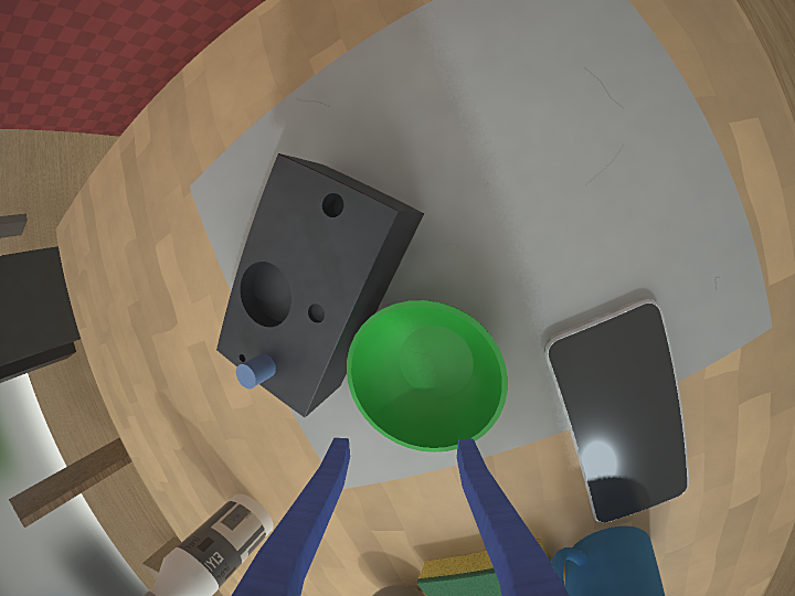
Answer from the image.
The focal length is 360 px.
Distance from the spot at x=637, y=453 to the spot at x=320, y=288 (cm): 22
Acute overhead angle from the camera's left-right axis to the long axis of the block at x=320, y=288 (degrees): 63
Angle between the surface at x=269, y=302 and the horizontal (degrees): 0
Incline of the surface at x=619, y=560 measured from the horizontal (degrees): 90
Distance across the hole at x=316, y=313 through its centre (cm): 1
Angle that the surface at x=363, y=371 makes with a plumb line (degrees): 21
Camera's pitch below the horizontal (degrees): 69
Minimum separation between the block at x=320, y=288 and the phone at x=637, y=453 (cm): 10
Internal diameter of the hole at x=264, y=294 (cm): 4
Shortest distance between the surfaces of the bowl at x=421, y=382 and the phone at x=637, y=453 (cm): 3
